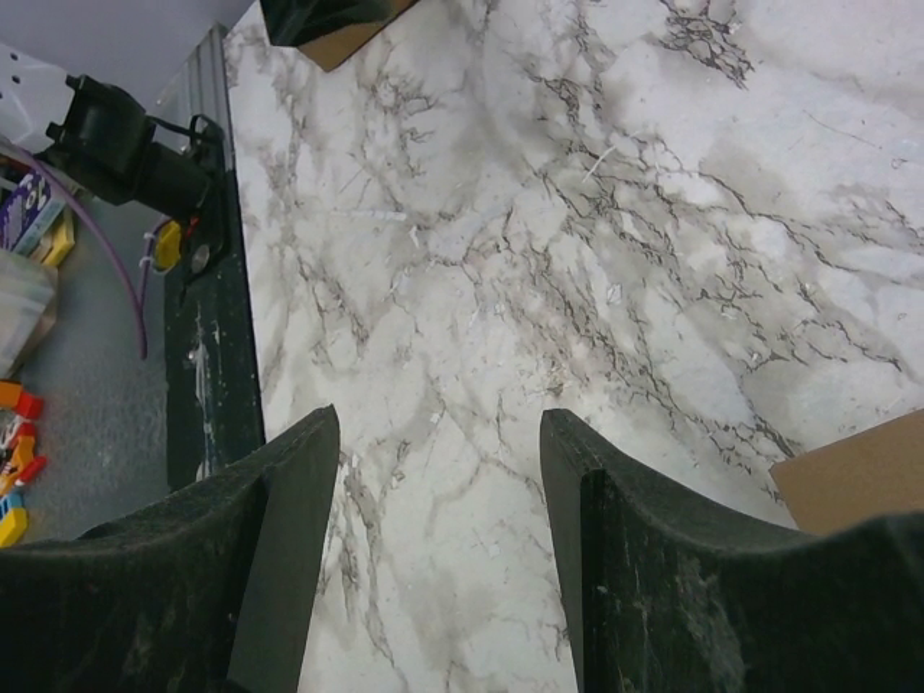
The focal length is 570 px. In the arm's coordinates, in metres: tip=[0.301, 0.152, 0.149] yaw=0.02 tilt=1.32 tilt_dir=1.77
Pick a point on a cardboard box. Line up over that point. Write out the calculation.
Cardboard box: at (868, 475)
Spot straight below the gripper: (625, 480)
Error right in the image ~ 0.091 m
Error up in the image ~ -0.012 m
Image right, in the arm's axes = (cos(yaw), sin(yaw)) = (cos(0.02), sin(0.02)) = (1.000, 0.020)
Image up, in the arm's axes = (-sin(yaw), cos(yaw)) = (-0.020, 1.000)
Move = error right * image right + error up * image up = 0.091 * (1.000, 0.020) + (-0.012) * (-0.020, 1.000) = (0.091, -0.010) m
Goal = tip + move = (0.301, 0.152) + (0.091, -0.010) = (0.392, 0.142) m
Distance to move = sqrt(0.091**2 + (-0.010)**2) = 0.092 m
Already lined up (within 0.02 m)? 0.092 >= 0.02, so no
